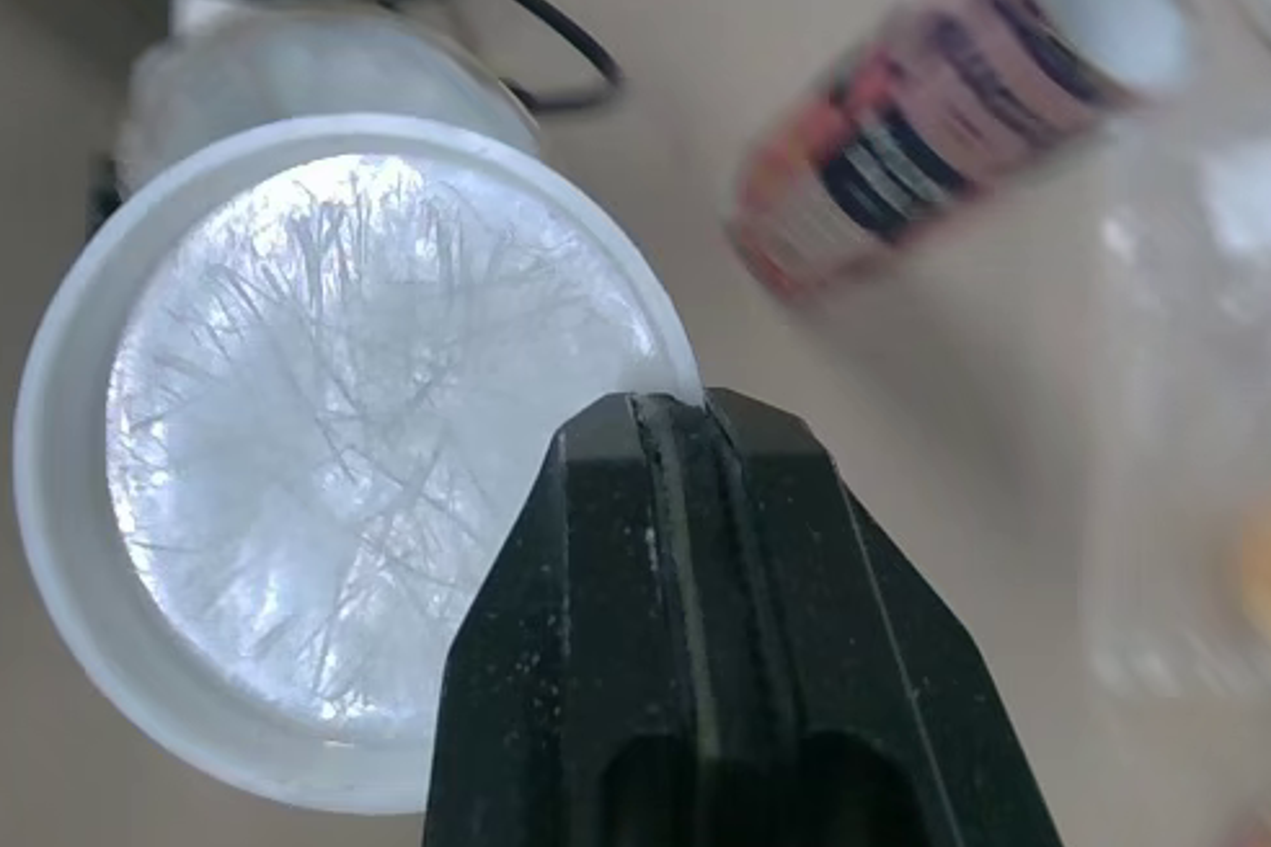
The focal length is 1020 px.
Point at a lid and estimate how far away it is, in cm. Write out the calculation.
Position in the image: (355, 357)
Endpoints: (195, 657), (544, 167)
Span in pixels = sqrt((544 - 195)^2 + (657 - 167)^2) = 602 px
Physical span: about 6.3 cm
Depth = focal length * physical span / span in pixels = 1020 * 6.3 / 602 = 10.7 cm
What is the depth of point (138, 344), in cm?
11.0
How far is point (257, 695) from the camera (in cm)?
10.5
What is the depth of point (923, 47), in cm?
29.8
